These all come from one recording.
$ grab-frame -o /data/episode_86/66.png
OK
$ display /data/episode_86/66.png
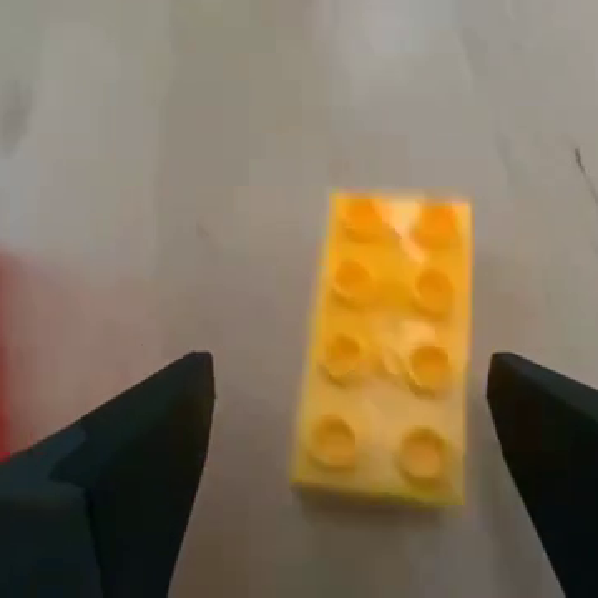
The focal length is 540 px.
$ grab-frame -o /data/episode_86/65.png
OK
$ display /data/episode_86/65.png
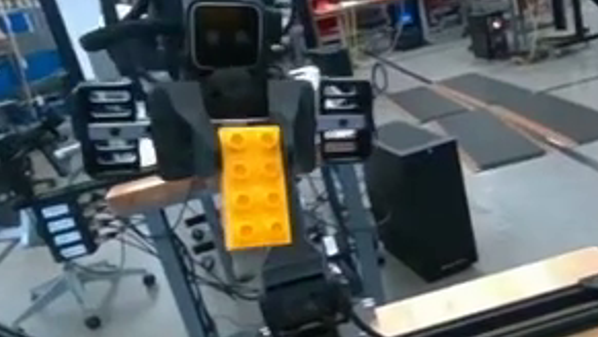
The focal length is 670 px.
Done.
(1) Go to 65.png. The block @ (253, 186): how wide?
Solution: 3.6 cm.
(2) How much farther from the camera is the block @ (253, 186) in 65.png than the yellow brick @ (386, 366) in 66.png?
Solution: 26.6 cm.
